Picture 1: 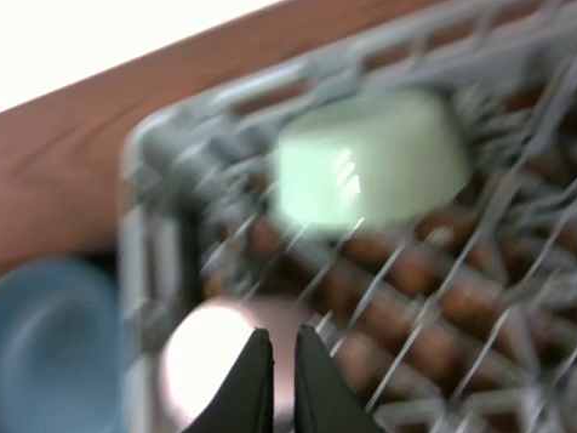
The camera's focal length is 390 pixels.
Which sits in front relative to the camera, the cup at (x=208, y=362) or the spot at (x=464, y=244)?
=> The cup at (x=208, y=362)
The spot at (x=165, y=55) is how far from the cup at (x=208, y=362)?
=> 0.361 metres
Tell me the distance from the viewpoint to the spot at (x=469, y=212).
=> 0.268 metres
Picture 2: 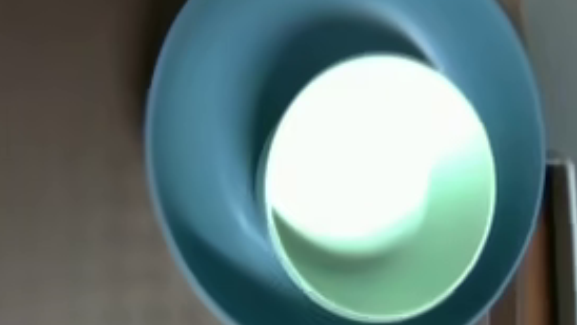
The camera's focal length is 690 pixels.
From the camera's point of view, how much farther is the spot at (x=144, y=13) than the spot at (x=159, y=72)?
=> 0.048 metres
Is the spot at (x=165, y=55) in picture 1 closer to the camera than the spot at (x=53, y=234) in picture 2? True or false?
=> False
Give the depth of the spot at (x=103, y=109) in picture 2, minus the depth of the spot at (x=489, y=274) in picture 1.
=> 0.061 metres
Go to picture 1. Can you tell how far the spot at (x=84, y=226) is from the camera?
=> 0.398 metres
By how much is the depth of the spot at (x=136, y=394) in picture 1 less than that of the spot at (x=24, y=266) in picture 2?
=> 0.084 metres
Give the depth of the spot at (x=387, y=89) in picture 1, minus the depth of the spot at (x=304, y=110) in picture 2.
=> -0.068 metres
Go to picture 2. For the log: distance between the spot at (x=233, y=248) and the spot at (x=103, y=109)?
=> 0.084 metres
